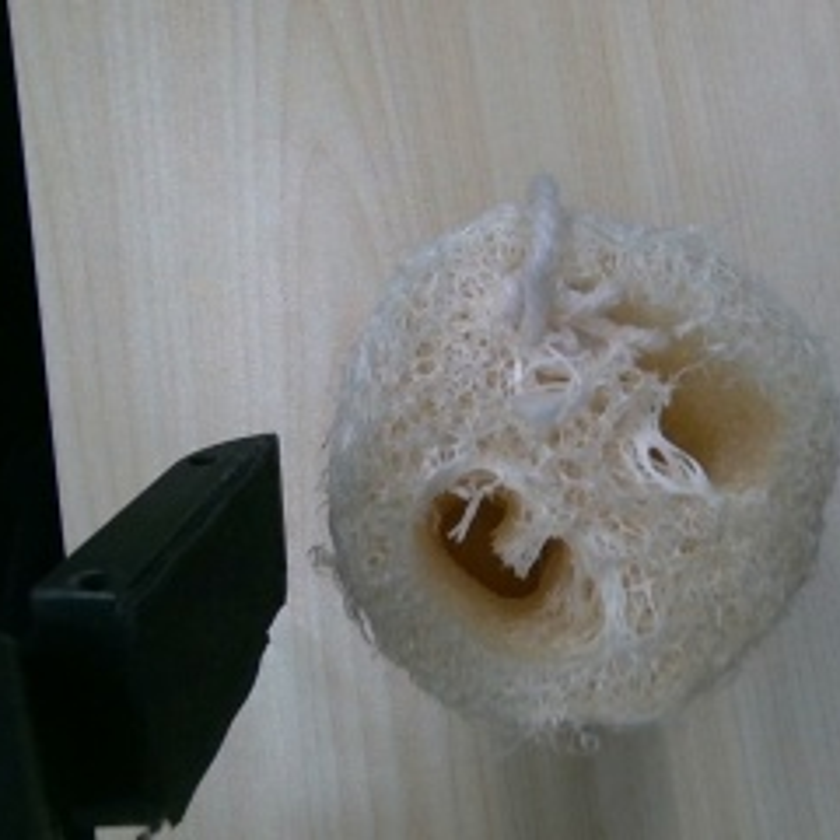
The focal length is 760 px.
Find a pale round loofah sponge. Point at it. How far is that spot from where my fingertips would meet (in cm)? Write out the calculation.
Where the fingertips would meet: at (559, 464), depth ≈ 11.2 cm
Pale round loofah sponge: at (586, 439), depth ≈ 8.7 cm
Forward = object depth − fingertip depth = 8.7 − 11.2 = -2.5 cm
Right of the fingertips ≈ 0.1 cm
Down from the fingertips ≈ -0.4 cm
Straight-line distance = √(forward² + right² + down²) = √((-2.5)² + 0.1² + (-0.4)²) = 2.5 cm
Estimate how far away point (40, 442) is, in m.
0.282
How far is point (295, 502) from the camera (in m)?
0.167
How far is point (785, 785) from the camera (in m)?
0.158
